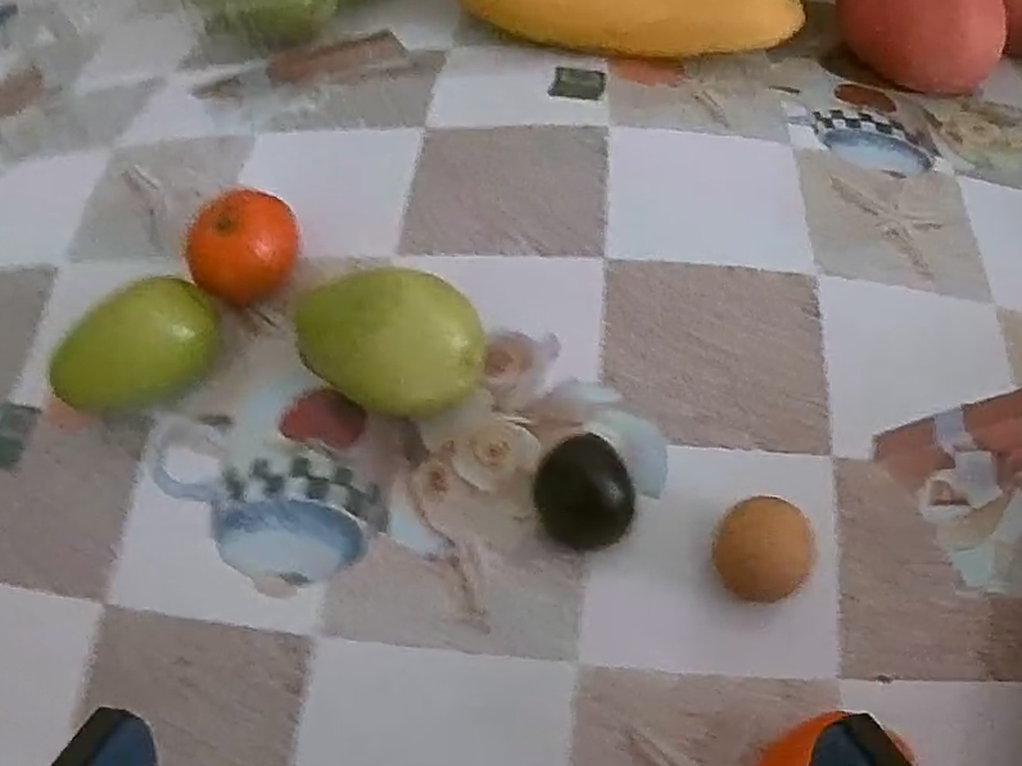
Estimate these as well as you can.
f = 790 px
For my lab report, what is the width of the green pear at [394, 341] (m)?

0.050 m

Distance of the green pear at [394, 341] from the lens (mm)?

198 mm

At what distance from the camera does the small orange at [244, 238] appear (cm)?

22.7 cm

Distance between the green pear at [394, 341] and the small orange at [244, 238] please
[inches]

2.8 in

